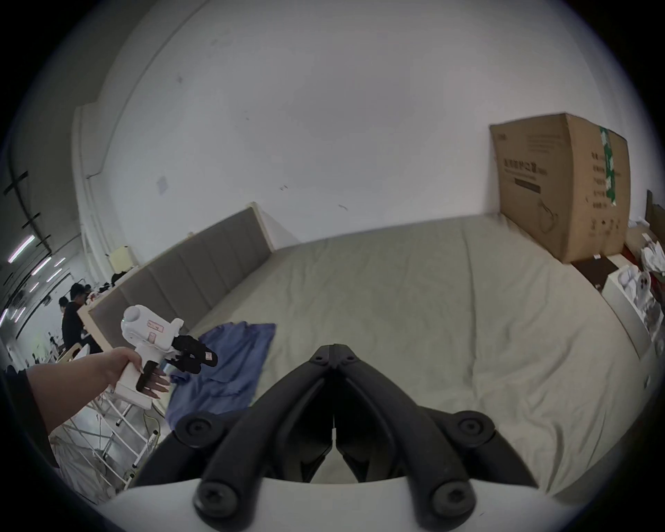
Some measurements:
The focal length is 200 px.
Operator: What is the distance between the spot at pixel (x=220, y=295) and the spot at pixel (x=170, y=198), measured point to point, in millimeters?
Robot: approx. 1438 millimeters
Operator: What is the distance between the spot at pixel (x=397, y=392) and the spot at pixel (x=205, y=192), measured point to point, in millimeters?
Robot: approx. 1766 millimeters
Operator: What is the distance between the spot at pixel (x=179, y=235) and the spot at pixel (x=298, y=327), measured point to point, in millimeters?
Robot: approx. 1979 millimeters
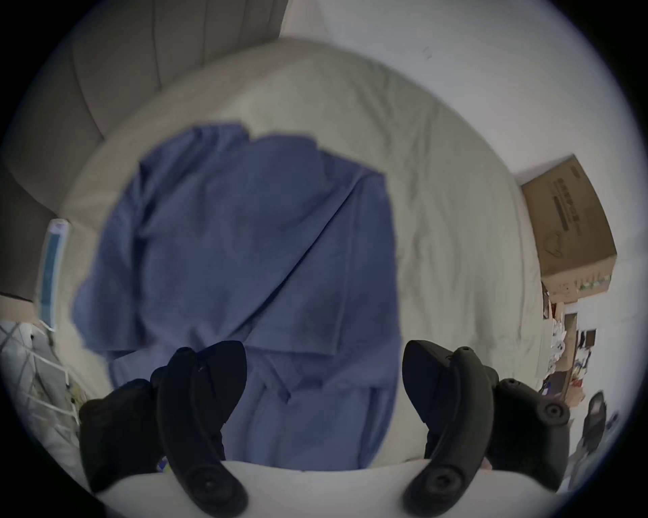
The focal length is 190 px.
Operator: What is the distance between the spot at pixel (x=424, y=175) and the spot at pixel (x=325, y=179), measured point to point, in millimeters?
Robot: approx. 188 millimeters
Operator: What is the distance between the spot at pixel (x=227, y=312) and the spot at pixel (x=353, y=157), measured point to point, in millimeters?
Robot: approx. 242 millimeters
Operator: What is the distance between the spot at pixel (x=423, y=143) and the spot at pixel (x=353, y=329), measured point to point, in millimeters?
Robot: approx. 381 millimeters
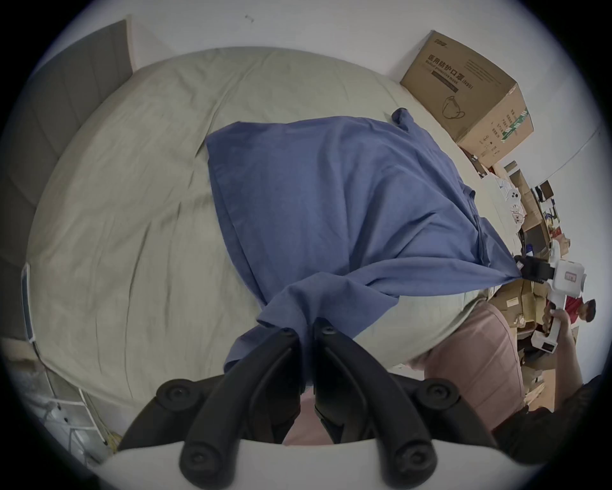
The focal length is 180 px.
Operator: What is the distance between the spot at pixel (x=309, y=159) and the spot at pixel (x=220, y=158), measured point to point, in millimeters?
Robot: approx. 117 millimeters
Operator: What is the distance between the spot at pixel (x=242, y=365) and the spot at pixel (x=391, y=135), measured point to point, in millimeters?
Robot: approx. 375 millimeters
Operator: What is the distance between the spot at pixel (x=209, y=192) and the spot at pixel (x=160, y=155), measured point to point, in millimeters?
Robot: approx. 119 millimeters
